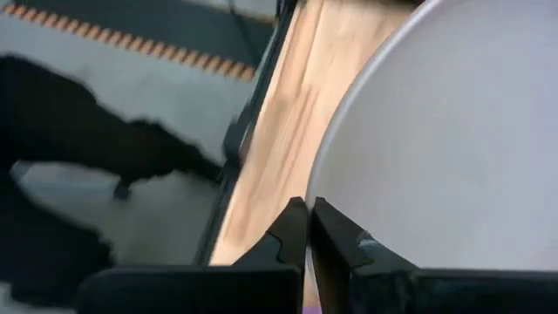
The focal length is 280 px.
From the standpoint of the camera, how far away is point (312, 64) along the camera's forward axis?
19.66 inches

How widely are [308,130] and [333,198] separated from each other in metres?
0.333

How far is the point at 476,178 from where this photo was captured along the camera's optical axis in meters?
0.126

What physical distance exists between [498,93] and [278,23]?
0.505m

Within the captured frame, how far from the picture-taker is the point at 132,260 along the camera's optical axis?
1050mm

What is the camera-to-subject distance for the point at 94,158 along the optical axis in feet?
1.899

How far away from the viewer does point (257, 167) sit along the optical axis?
403 millimetres

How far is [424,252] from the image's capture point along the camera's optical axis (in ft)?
0.420

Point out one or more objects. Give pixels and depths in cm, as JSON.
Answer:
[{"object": "pale plate", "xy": [453, 139], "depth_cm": 11.8}]

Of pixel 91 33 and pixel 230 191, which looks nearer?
pixel 230 191

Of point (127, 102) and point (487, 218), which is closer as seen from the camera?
point (487, 218)

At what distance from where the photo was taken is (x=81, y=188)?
114.4 cm

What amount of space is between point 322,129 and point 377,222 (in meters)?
0.329

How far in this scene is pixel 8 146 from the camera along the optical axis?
477mm

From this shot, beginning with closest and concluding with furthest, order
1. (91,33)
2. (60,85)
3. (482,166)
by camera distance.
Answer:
(482,166) < (60,85) < (91,33)

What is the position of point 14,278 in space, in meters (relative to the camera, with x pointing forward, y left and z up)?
(0.495, 0.472, -0.213)

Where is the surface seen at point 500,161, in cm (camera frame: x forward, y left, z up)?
(12.6, -9.9, -0.1)

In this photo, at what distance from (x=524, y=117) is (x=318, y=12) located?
523mm
